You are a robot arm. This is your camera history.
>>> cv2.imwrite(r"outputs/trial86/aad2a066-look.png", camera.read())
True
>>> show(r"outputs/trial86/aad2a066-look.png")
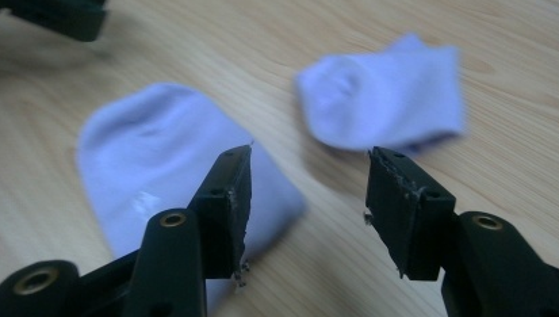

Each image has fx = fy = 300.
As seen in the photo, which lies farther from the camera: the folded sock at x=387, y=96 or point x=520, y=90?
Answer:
point x=520, y=90
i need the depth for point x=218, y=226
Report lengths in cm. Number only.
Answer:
7.2
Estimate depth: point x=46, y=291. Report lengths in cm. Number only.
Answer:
5.0
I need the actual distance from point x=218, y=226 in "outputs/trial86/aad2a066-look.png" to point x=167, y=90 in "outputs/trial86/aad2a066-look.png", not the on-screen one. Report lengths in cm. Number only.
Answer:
12.7
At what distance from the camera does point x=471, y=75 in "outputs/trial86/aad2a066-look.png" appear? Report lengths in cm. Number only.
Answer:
20.0
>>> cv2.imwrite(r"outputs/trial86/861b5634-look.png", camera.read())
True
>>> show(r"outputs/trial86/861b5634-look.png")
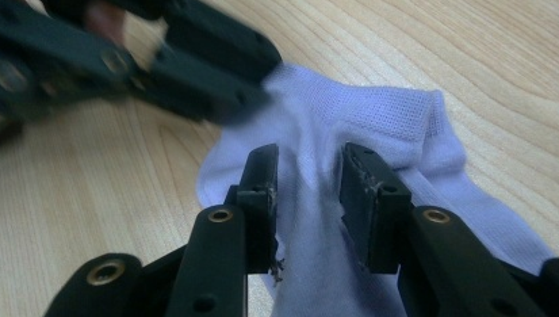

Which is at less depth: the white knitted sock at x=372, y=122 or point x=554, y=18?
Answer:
white knitted sock at x=372, y=122
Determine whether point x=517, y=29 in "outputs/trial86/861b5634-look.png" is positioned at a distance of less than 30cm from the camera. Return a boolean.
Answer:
True
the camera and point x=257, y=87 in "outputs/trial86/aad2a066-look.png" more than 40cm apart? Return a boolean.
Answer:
False
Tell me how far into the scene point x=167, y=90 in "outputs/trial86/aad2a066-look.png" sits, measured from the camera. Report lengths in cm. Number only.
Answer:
17.3
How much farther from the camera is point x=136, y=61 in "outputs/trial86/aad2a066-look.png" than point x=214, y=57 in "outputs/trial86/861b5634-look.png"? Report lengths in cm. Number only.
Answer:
9.2
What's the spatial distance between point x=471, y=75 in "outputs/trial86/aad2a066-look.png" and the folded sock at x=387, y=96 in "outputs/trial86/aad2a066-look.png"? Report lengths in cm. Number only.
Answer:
8.5
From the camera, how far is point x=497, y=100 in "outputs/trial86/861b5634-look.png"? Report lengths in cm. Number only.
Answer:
11.2
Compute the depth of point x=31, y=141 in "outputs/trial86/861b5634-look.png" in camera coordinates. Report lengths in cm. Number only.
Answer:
16.5
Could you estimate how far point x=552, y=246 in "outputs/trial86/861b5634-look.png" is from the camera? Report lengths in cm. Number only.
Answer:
8.5
